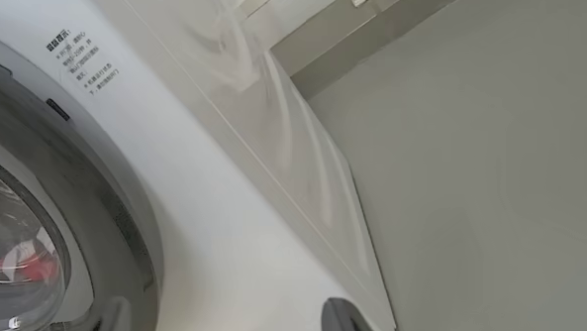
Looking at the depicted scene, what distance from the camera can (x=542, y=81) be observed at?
820 millimetres

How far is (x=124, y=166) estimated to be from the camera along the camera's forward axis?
39.8 centimetres

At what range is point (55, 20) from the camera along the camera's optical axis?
331mm

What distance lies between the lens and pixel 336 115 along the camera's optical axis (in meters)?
1.102

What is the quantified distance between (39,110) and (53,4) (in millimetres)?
72

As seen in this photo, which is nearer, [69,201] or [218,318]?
[69,201]

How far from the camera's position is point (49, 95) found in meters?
0.370

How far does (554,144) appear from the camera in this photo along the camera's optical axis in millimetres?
713

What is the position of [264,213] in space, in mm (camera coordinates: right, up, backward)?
(-26, -45, -439)

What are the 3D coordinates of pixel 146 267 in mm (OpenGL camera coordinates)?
(-125, -88, -399)

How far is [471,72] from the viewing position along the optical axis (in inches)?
36.81

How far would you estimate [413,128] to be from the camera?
92.0 centimetres

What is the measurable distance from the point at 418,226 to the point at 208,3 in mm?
422

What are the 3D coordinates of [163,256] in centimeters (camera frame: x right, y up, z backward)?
(-12.0, -8.5, -43.5)

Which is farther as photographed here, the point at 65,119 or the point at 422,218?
the point at 422,218

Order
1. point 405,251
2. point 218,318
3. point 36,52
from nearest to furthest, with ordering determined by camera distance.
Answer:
point 36,52 → point 218,318 → point 405,251

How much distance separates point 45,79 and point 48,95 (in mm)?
16

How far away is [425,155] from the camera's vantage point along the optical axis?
0.850 meters

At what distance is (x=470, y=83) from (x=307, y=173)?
1.449ft

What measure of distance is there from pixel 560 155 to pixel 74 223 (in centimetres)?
61.0

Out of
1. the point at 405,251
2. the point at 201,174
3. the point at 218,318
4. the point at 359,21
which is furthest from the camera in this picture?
the point at 359,21

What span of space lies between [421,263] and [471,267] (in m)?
0.069

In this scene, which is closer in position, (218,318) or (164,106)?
(164,106)
